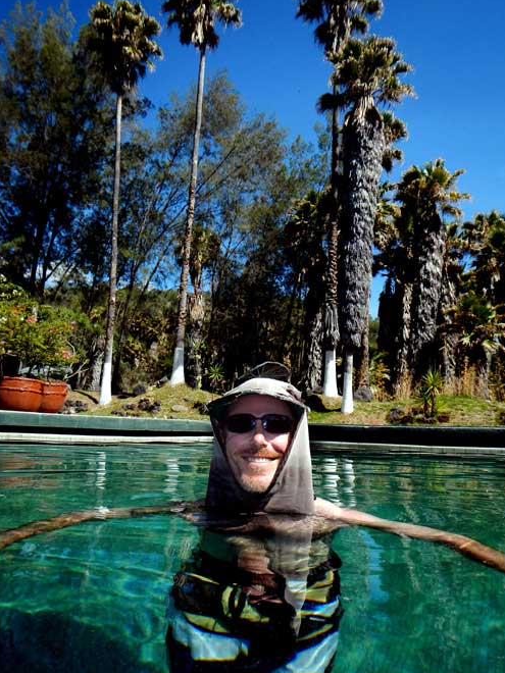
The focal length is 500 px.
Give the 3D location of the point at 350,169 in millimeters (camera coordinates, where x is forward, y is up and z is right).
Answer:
(17943, 6013, 3530)

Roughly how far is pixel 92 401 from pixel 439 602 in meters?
18.5

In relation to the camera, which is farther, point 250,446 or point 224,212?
point 224,212

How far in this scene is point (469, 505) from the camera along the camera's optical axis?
407 centimetres

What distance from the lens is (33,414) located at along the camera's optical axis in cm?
970

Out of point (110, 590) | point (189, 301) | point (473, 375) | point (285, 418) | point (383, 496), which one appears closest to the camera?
point (110, 590)

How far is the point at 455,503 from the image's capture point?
4.14m

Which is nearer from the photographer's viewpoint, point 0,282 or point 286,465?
point 286,465

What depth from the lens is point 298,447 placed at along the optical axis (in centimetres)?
232

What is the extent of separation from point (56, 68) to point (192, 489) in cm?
2448

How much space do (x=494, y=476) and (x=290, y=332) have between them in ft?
91.1

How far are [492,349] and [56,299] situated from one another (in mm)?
21558

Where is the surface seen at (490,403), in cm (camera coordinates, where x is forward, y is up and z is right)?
(1460, -196, 697)

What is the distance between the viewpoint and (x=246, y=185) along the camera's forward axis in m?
29.4

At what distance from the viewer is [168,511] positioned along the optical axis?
9.21 feet

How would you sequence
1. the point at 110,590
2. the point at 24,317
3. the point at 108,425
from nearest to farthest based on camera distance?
the point at 110,590 < the point at 108,425 < the point at 24,317

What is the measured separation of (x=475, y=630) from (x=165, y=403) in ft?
53.4

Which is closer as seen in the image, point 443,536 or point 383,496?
point 443,536

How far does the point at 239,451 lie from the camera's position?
225cm

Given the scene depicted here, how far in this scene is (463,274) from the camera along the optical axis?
2897 centimetres

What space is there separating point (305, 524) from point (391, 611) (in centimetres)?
69

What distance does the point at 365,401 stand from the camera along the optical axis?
56.8ft

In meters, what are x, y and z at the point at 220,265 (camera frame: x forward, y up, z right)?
(31.53, 4.49, -2.00)
